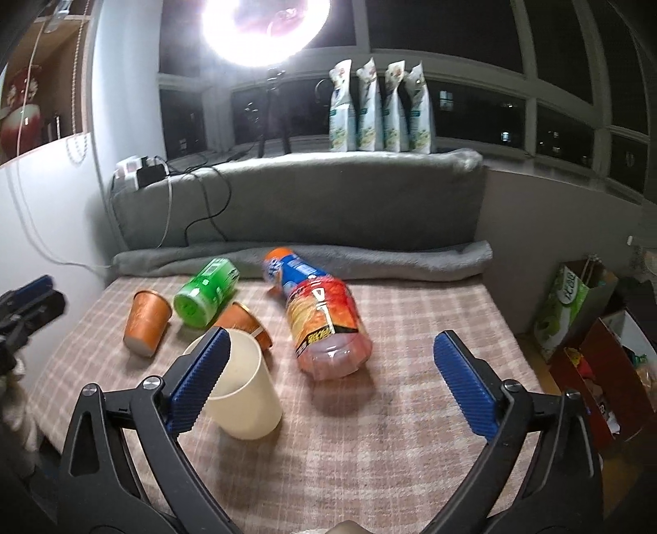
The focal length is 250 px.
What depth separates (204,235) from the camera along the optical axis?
480 mm

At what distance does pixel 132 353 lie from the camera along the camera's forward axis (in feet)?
0.926

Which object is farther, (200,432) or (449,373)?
(200,432)

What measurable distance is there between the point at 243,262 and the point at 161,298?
0.164 m

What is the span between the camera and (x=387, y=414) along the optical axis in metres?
0.216

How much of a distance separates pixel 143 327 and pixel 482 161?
23.54 inches

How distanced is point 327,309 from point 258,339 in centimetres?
8.9

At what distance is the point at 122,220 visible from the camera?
480 mm

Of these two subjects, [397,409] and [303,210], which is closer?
[397,409]

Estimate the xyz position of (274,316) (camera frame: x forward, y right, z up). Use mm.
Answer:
(366, -82, -84)

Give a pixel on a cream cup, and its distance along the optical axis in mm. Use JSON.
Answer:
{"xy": [242, 394], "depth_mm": 159}

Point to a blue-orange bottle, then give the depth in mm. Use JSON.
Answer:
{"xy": [287, 270], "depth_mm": 362}

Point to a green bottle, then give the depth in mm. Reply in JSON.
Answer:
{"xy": [205, 296], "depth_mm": 330}

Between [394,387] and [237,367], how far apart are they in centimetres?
16.6

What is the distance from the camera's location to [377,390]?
24.3 cm

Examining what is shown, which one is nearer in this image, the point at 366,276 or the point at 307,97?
the point at 366,276

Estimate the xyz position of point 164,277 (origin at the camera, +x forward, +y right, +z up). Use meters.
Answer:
(0.469, -0.361, -0.040)

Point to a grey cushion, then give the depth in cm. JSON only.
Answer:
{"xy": [304, 205], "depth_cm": 43.3}

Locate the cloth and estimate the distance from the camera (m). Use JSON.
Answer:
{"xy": [369, 452], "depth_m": 0.181}

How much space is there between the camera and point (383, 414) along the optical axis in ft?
0.701

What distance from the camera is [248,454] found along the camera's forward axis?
0.179 m

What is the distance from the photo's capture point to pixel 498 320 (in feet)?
0.993

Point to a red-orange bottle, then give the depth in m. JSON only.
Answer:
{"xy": [328, 328], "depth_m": 0.231}
